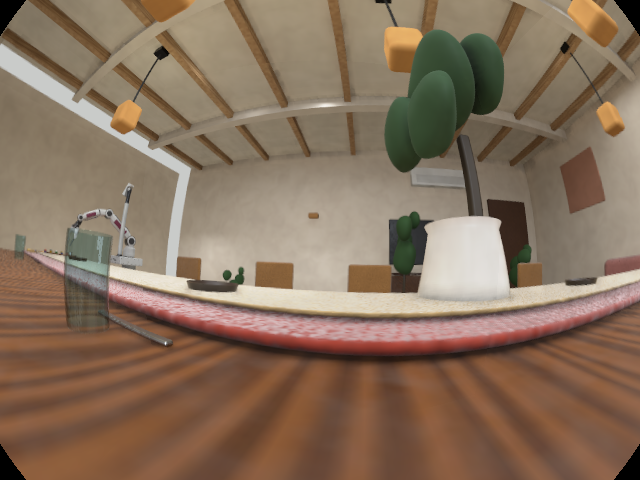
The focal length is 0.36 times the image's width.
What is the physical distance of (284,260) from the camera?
4613mm

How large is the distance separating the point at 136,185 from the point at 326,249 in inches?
198.90

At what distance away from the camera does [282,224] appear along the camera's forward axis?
473.3 cm

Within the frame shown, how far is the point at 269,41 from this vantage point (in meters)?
1.97

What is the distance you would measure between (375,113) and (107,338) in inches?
161.09

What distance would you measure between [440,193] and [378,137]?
1.72 meters

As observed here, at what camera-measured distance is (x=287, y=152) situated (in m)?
4.89

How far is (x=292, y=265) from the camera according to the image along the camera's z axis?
8.453 ft

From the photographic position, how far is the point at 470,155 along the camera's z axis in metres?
0.58

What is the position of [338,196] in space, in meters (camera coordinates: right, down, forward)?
(0.378, -0.889, 4.609)

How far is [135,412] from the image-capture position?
83mm

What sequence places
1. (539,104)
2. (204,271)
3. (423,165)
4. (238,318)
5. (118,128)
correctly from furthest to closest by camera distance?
(204,271)
(423,165)
(539,104)
(118,128)
(238,318)

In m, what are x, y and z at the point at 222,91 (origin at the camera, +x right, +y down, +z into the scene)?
(-1.512, -2.304, 2.803)

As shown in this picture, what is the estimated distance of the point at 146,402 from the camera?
0.324 feet

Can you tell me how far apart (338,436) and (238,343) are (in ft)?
0.69

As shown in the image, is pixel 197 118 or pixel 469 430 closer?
pixel 469 430

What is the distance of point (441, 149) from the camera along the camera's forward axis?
1.573ft

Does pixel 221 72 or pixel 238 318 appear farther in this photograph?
pixel 221 72

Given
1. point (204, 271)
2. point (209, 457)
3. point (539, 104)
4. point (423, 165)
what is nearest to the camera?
point (209, 457)

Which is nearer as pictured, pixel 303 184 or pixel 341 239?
pixel 341 239

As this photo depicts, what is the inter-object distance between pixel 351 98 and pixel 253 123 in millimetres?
1866

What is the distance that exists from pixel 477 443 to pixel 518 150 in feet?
19.30

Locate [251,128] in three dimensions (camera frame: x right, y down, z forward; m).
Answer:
(-1.316, -2.141, 3.901)
